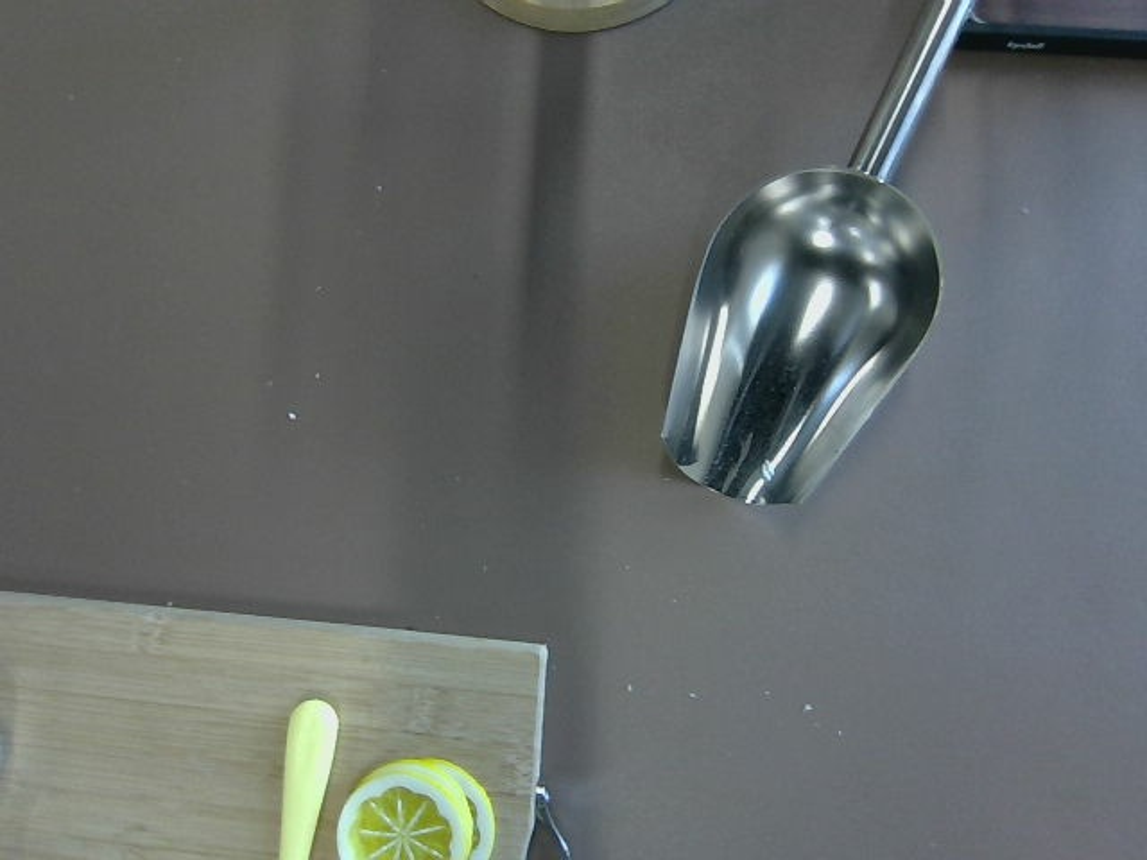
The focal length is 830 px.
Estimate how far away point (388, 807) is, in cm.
36.5
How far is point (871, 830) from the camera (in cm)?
37.4
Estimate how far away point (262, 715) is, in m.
0.384
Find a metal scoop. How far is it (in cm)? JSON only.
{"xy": [805, 343], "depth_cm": 36.0}
